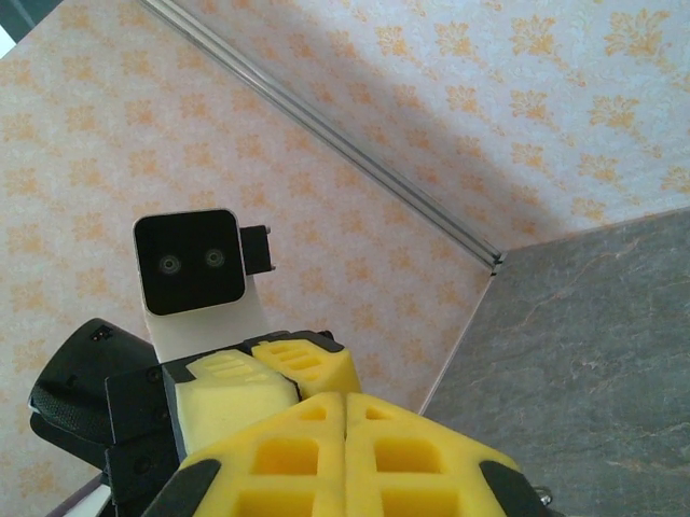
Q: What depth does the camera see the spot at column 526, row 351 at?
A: Roughly 597 mm.
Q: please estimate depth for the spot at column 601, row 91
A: Approximately 452 mm.
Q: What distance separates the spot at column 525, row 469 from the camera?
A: 475 mm, roughly.
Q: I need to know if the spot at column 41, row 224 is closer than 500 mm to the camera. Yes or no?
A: No
